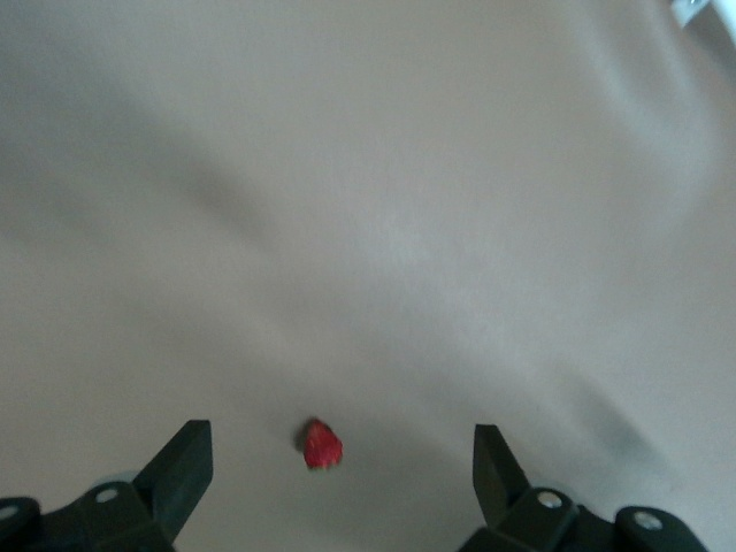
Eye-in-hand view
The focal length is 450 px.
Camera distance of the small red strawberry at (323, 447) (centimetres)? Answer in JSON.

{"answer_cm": 35.5}

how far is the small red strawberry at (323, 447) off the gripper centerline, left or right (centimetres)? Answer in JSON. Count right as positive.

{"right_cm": -2.8}

